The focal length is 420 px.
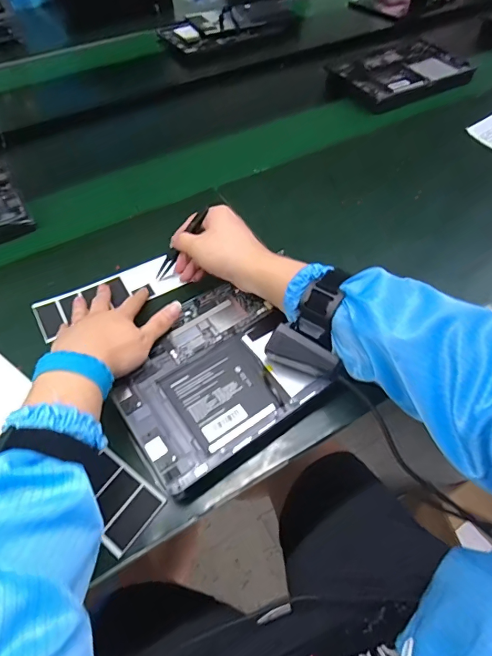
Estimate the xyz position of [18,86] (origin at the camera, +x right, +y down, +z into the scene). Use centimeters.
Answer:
(-55.8, -59.1, 103.0)

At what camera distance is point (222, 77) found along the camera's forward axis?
3.134ft

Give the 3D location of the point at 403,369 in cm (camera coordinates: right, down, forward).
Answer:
(13.0, 3.4, 34.8)

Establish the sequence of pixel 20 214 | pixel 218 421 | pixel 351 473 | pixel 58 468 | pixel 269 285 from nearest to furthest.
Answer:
pixel 58 468, pixel 218 421, pixel 269 285, pixel 20 214, pixel 351 473

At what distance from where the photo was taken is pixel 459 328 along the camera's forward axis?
33.8 centimetres

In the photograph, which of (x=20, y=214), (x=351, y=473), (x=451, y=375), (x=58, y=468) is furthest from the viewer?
(x=351, y=473)

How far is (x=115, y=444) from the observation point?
1.300ft

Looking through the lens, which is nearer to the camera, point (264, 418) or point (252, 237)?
point (264, 418)

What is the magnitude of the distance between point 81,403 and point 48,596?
0.137m

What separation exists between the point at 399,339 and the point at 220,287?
0.215 m

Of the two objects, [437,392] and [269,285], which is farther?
[269,285]

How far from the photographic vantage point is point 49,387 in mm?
328

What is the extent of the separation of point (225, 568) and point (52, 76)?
125.8 cm

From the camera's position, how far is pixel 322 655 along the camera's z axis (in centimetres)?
42.0

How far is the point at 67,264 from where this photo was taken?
0.540 m

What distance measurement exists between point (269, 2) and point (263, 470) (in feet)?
3.730

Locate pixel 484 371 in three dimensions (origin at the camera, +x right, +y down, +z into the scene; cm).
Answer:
(18.7, 3.4, 32.8)

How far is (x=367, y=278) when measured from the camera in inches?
14.97

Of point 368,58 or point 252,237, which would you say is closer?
point 252,237

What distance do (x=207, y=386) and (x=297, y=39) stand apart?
3.655ft

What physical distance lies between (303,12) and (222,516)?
1292 millimetres

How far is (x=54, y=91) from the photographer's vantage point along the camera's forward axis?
41.45 inches

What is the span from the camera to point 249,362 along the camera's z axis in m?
0.428
